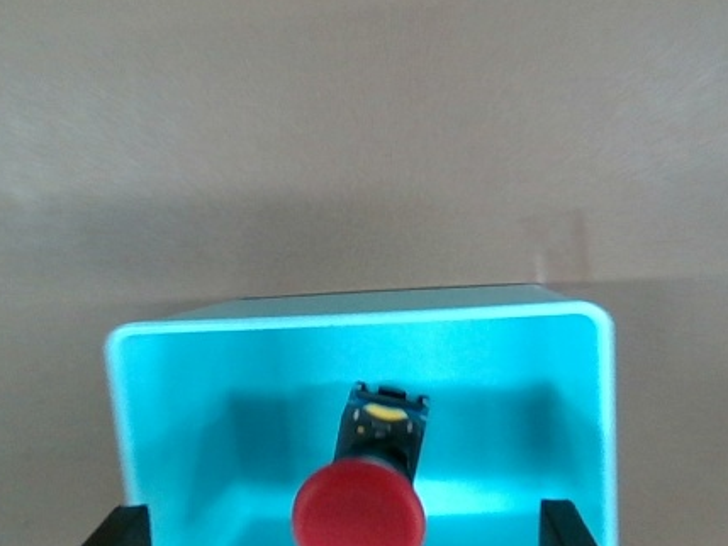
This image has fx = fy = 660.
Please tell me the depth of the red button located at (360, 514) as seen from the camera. The depth is 7.1 inches.
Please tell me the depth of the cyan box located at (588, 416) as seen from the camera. The depth is 7.7 inches.
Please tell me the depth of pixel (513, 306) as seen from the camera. The depth is 7.0 inches.
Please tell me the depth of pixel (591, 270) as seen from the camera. The depth is 9.4 inches.
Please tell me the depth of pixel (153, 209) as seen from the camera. The depth is 10.1 inches.
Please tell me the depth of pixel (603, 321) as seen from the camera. The depth is 6.8 inches.
